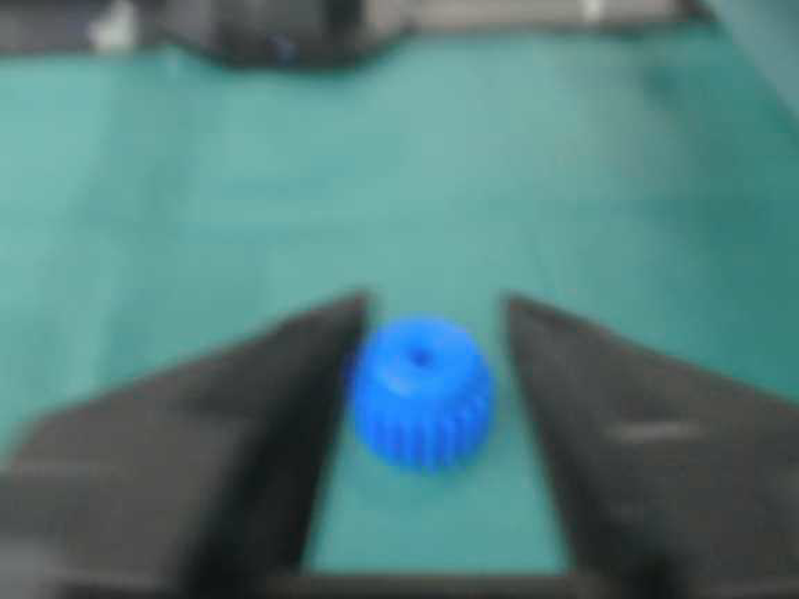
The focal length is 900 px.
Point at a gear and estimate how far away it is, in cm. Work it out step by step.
Location: (419, 393)
Edge pixels: (422, 316), (422, 469)
Span in the image = 469 - 316 = 153 px
Actual span ~ 7.0 cm
Distance from the camera = focal length * actual span / span in the image = 900 * 7.0 / 153 = 41.2 cm
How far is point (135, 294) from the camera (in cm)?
50.4
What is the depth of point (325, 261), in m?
0.53
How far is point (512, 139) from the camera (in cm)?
63.6
